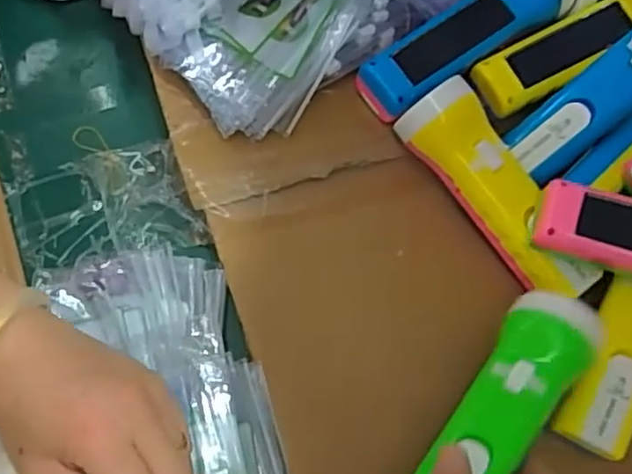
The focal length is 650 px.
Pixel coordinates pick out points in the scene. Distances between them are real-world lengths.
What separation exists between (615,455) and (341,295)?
0.616 ft

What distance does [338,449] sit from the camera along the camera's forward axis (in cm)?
40.7

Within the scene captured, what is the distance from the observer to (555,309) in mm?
394

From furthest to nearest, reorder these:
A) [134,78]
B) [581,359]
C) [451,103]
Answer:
1. [134,78]
2. [451,103]
3. [581,359]

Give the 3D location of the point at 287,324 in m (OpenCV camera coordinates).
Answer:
(-0.020, 0.058, 0.431)

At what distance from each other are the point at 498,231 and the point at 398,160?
87 mm

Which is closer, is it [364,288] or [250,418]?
[250,418]

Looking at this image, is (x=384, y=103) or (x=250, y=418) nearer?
(x=250, y=418)

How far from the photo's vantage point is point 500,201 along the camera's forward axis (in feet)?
1.438

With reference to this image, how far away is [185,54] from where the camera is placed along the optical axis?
44.4 centimetres

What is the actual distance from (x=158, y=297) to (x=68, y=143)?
0.149m

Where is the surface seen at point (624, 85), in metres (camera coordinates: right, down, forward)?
(0.197, -0.096, 0.459)

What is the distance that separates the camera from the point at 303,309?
1.431 feet

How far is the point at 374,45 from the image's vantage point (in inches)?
19.06

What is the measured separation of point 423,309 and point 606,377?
0.113 meters

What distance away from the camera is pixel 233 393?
379 mm

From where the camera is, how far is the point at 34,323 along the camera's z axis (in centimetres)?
30.8

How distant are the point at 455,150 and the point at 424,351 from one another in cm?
13.2

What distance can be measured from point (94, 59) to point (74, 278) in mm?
180

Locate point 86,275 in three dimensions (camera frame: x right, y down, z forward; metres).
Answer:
(-0.157, 0.026, 0.428)

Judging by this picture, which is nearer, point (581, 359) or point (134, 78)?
point (581, 359)

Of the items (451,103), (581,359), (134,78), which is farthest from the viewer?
(134,78)

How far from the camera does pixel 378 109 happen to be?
0.478 metres
